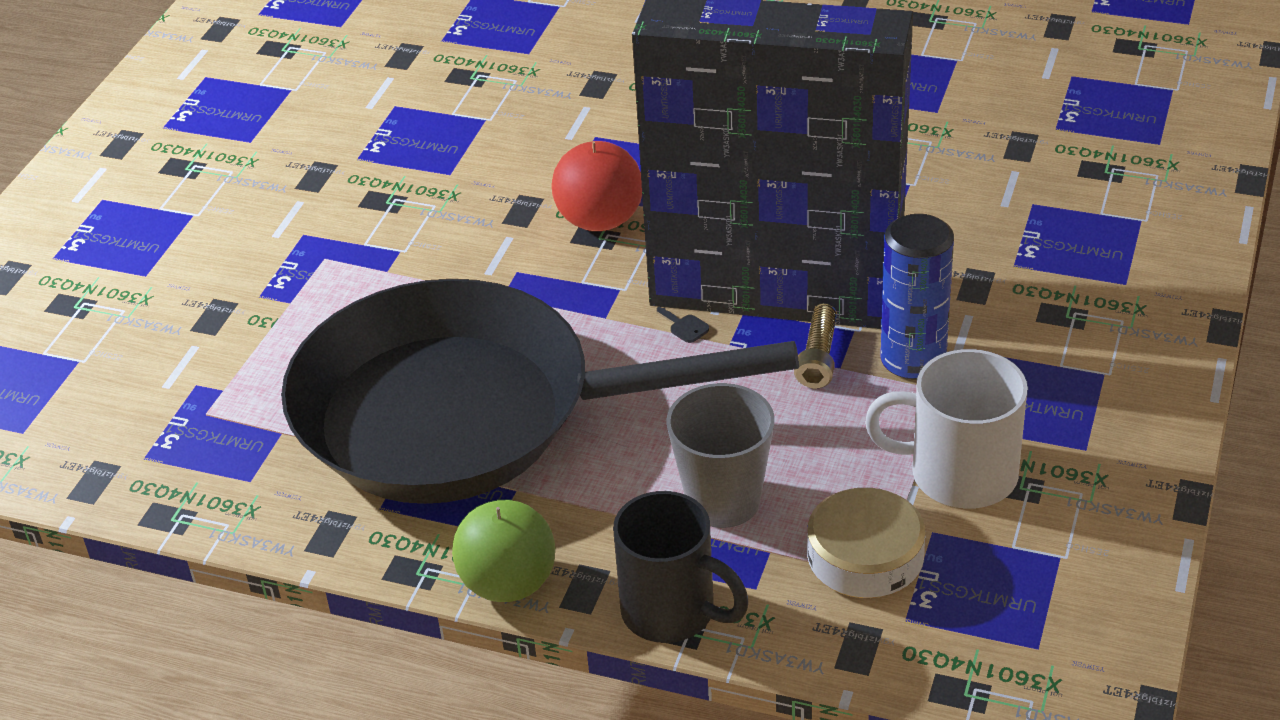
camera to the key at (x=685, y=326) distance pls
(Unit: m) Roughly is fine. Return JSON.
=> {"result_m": 1.7}
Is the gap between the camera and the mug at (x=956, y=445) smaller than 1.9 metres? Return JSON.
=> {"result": true}
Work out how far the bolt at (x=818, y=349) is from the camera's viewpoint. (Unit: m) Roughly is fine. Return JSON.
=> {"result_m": 1.6}
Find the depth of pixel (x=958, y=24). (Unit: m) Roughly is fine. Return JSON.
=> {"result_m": 2.0}
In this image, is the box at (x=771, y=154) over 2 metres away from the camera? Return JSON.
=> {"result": false}
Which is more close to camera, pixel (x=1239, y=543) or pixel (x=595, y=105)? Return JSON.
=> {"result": "pixel (x=595, y=105)"}
